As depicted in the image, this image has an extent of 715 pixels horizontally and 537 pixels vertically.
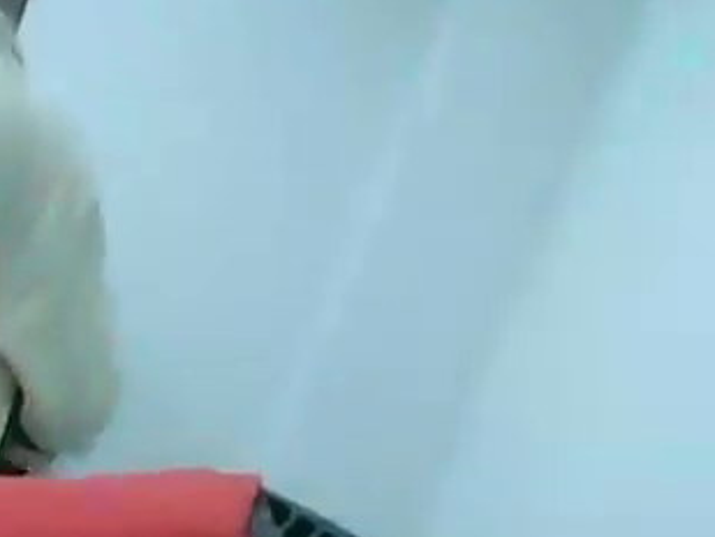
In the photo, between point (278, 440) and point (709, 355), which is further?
point (278, 440)

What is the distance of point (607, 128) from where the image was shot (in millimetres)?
1379

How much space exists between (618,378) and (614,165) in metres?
0.299

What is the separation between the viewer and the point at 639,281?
3.937ft

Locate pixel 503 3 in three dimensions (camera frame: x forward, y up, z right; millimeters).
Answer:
(1590, 390, 213)

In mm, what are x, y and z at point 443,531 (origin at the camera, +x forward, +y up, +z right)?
(1352, -339, 110)

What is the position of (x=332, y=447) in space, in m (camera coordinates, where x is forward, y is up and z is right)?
(1.597, -0.275, -0.039)

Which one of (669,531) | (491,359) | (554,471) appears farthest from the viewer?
(491,359)

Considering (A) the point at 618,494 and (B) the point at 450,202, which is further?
(B) the point at 450,202

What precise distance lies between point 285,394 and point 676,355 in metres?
0.791

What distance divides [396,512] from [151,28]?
920 mm

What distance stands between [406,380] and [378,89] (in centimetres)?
58.6

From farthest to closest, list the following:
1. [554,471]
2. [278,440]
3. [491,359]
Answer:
[278,440]
[491,359]
[554,471]

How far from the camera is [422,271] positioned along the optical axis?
156.1 centimetres

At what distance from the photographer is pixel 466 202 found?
155.9 centimetres

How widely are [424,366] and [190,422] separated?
1.529 ft

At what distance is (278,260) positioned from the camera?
5.940ft

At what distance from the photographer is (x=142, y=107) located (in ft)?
5.869

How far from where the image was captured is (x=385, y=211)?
157.8 centimetres

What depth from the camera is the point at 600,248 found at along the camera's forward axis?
1.294m

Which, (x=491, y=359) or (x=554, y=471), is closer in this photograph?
(x=554, y=471)

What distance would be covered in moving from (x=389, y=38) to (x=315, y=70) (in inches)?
5.74

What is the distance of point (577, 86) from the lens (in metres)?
1.491
